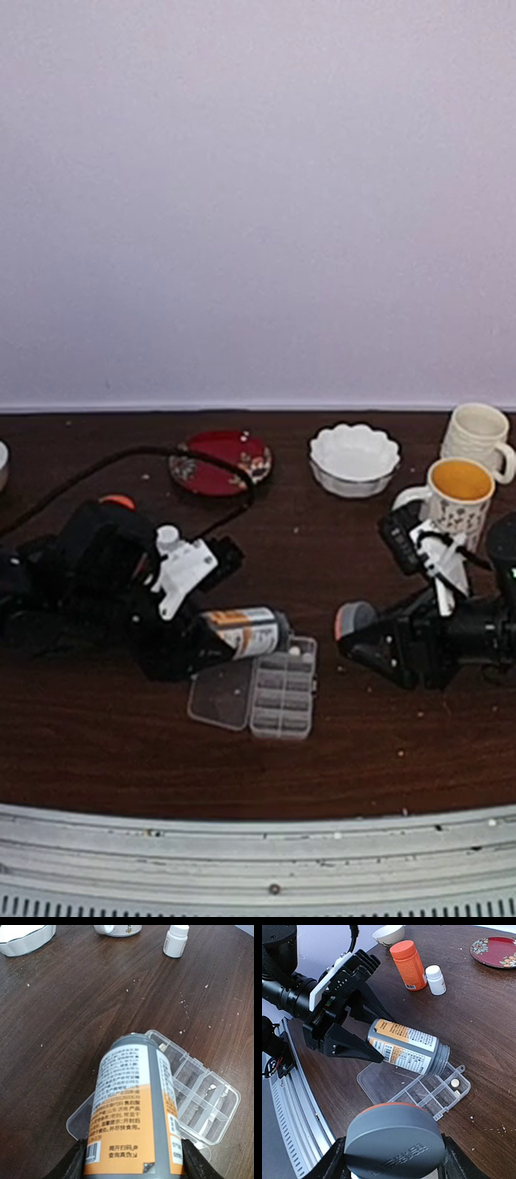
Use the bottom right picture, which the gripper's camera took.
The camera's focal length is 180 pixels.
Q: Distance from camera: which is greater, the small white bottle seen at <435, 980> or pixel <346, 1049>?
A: The small white bottle seen at <435, 980> is farther.
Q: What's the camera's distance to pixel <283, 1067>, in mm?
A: The depth is 438 mm.
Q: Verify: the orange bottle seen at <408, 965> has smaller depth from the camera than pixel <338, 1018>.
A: Nope.
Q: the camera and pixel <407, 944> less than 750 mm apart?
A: Yep.
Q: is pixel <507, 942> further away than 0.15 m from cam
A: Yep.
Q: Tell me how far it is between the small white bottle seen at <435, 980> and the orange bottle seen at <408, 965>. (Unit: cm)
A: Straight line: 6.2 cm.
